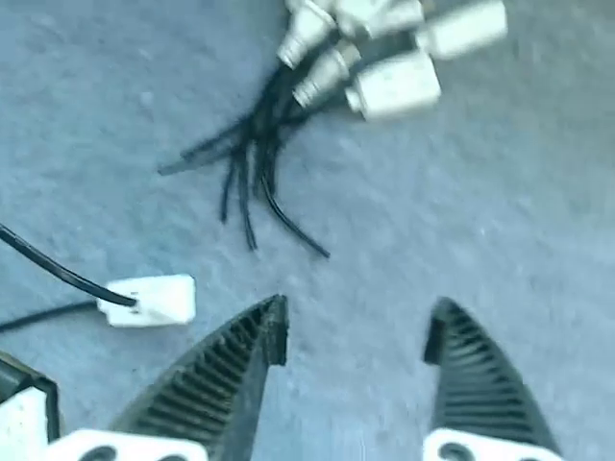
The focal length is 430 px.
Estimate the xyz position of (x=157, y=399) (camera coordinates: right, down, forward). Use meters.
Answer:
(-0.031, 0.033, 0.085)

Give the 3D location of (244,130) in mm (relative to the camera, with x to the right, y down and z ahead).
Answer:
(-48, -67, 288)

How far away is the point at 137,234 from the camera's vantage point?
0.939ft

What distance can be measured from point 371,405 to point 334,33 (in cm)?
24.5

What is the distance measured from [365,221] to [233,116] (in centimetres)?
11.2

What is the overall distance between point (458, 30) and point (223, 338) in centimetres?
24.7

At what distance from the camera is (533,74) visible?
0.29 meters

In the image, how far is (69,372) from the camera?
11.20 inches

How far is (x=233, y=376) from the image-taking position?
94 mm

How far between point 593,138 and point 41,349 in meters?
0.39

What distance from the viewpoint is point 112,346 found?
28.5 cm

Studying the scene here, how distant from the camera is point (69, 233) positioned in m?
0.29

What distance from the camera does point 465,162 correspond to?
11.42 inches

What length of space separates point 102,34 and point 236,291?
0.19m

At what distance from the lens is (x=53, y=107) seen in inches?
11.31

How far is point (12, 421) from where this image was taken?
0.27 meters

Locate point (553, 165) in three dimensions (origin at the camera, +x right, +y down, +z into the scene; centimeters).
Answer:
(15.8, -4.4, 29.1)

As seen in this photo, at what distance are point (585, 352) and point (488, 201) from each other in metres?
0.12
